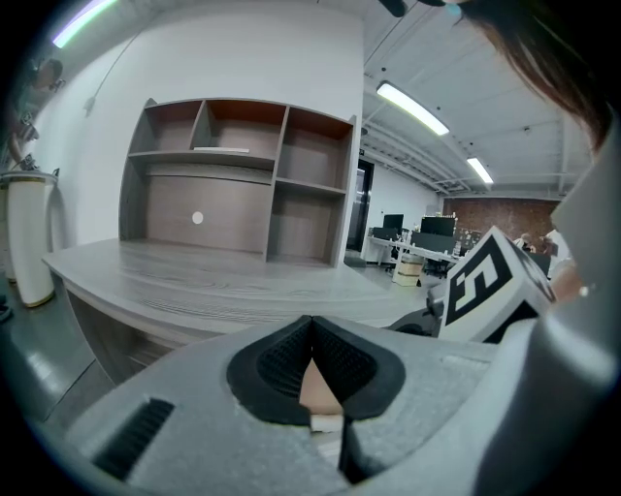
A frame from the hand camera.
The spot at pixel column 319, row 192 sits 20.3 inches from the camera.
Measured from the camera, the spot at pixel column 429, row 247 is 75.5 inches away.
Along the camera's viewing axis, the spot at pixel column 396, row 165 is 125.0 inches out.
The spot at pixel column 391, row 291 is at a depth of 88.1 inches.
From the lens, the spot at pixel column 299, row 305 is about 9.8 inches away.
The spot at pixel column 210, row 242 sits 20.8 inches from the camera.
